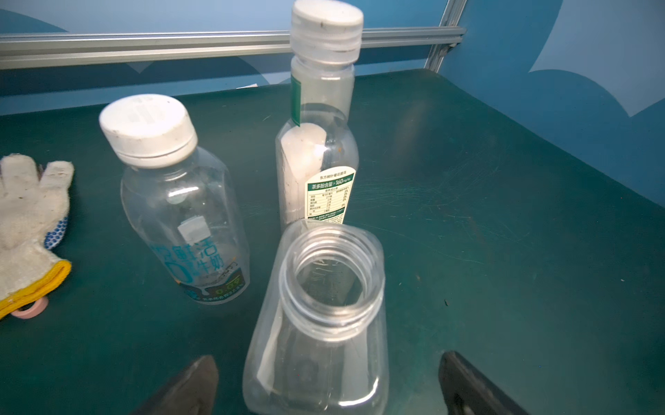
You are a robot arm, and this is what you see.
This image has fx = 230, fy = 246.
The white cap seen at (146, 126) lies to the gripper's left.
The fingertips will meet the bottle seen at (176, 187) after a gripper-frame move of 8.4 cm to the left, 4.7 cm up and 6.3 cm forward.
Seen from the hand camera, aiming at the white cap seen at (146, 126) calls for a shift up.
In the gripper's forward direction, the gap from the tips to the white cap seen at (146, 126) measures 5.9 cm.
